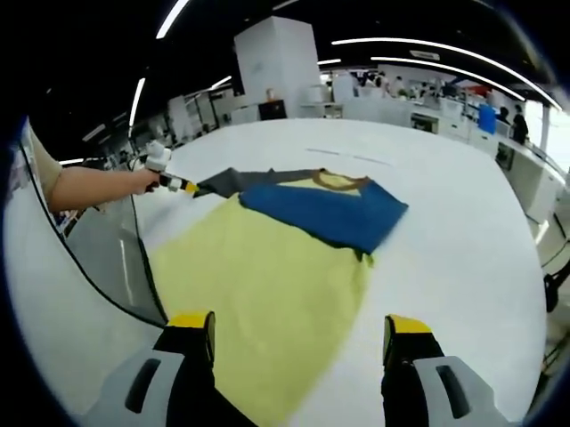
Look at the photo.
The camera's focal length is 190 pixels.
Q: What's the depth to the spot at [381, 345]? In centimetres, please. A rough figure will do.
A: ~15 centimetres
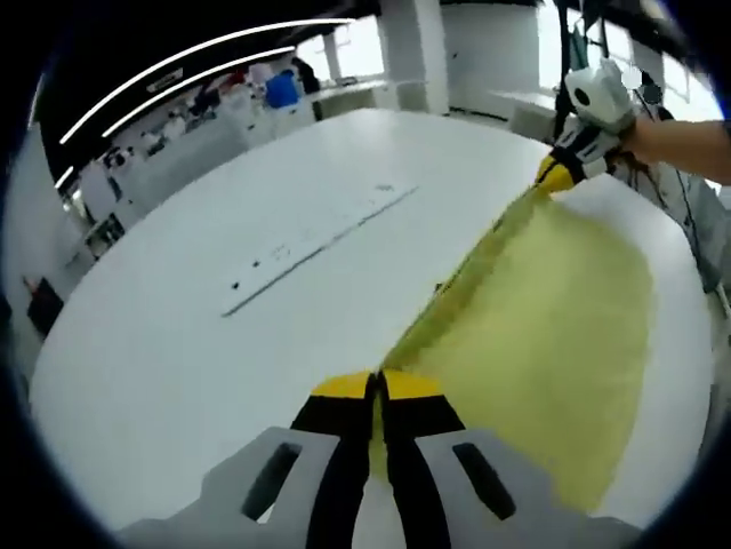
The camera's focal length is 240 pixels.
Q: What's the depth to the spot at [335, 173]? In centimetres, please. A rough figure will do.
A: ~39 centimetres
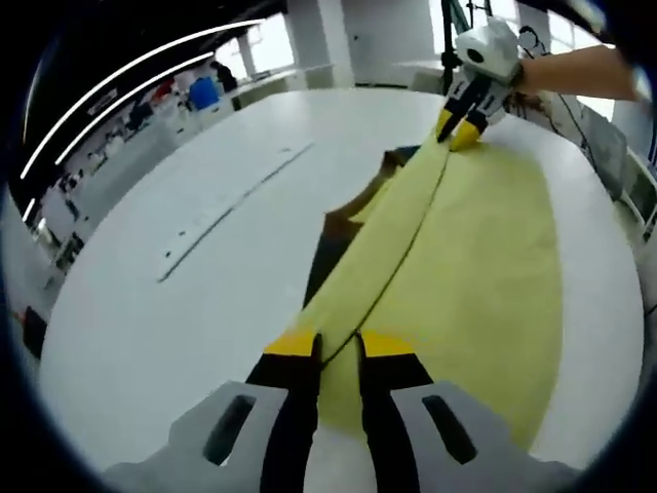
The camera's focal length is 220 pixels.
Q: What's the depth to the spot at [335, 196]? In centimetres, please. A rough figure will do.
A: ~22 centimetres
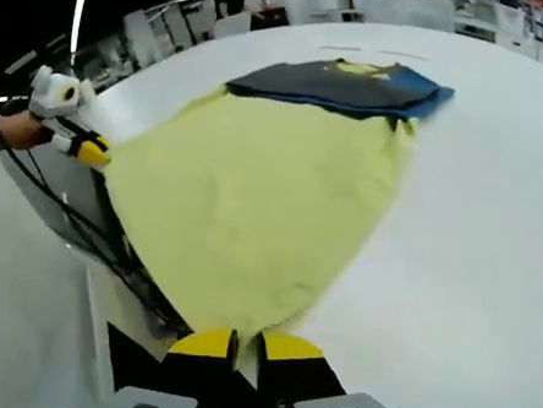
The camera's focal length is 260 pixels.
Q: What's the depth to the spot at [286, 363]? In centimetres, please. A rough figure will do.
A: ~8 centimetres
